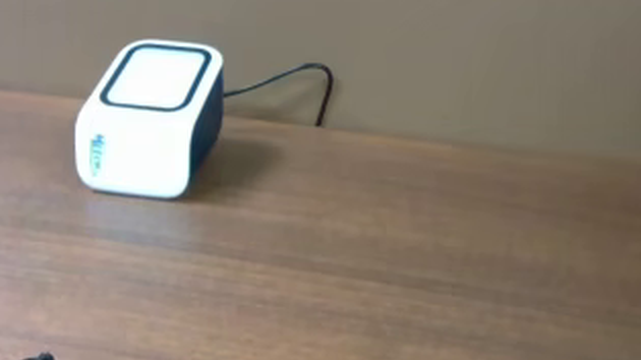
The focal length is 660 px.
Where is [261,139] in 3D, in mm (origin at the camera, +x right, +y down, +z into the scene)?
(-53, -38, 614)

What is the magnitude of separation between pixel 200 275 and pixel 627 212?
0.337 metres

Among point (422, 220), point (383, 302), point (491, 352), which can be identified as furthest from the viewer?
point (422, 220)

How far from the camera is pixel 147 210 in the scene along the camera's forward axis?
499 millimetres

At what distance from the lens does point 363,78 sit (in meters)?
0.621

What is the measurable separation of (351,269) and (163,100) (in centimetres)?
19.7

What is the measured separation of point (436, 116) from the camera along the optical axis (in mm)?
622

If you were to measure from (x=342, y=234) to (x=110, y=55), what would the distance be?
338mm

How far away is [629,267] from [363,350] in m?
0.210

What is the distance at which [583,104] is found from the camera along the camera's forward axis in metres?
0.583

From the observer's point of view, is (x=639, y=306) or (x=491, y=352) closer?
(x=491, y=352)

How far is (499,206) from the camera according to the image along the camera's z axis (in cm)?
51.9

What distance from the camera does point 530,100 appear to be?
59.3cm

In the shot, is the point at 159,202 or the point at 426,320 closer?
the point at 426,320

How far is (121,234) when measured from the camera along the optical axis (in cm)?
47.0

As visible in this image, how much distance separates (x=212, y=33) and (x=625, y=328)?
44.3 cm

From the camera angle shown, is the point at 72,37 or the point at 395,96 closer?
the point at 395,96

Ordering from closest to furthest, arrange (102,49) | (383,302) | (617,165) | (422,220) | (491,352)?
(491,352) → (383,302) → (422,220) → (617,165) → (102,49)

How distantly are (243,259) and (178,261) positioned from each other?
0.137 feet

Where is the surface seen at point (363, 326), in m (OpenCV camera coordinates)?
(0.026, 0.085, 0.390)

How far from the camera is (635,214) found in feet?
1.681

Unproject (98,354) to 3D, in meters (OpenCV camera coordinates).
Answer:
(-0.117, 0.093, 0.368)

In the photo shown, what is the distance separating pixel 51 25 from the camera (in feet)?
2.200
